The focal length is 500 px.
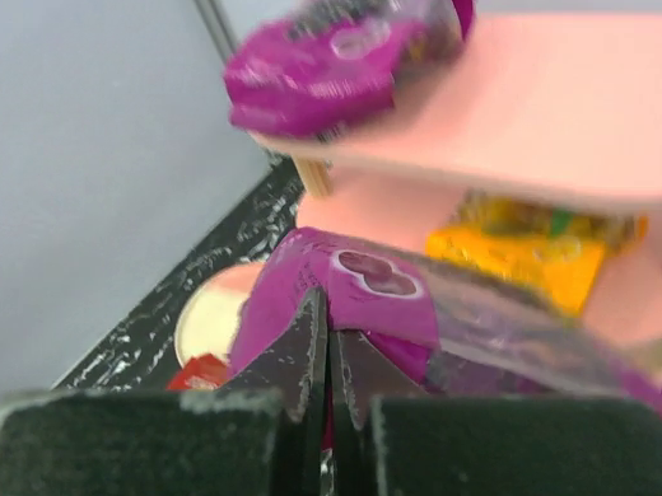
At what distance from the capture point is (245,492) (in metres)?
0.03

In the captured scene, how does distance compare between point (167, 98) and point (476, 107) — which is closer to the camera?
point (476, 107)

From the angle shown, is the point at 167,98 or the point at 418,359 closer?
the point at 418,359

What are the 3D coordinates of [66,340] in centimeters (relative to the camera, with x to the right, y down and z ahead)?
(-43.2, 15.1, 81.3)

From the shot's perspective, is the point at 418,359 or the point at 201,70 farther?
the point at 201,70

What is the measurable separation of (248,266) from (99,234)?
0.24 meters

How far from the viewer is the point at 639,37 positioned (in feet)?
1.13

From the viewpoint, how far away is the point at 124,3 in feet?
2.26

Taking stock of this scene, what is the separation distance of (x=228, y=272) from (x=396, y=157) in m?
0.51

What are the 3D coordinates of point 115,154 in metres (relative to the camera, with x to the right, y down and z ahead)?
(-0.332, -0.144, 0.763)

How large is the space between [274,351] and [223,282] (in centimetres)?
70.3

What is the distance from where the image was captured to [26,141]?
26.07 inches

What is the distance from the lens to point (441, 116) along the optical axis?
0.35 metres

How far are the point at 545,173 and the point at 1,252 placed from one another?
0.71m

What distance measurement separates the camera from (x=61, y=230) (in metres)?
0.74

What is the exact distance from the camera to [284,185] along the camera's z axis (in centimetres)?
90.9

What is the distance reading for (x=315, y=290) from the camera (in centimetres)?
13.8

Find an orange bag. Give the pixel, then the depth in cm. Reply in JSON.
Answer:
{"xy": [520, 249], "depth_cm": 37.5}
